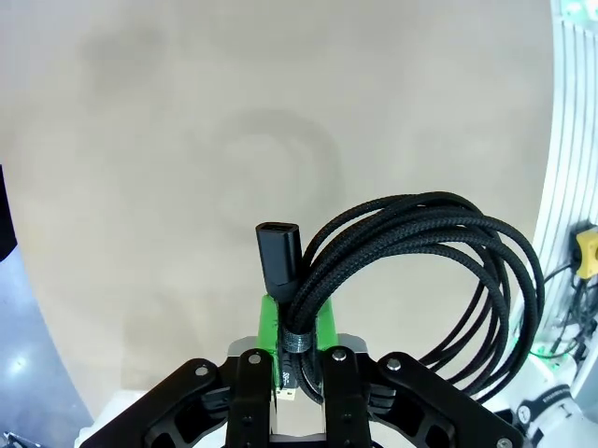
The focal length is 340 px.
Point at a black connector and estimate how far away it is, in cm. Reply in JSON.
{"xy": [277, 251], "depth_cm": 12.7}
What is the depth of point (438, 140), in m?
0.28
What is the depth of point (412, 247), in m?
0.13
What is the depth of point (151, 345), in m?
0.36
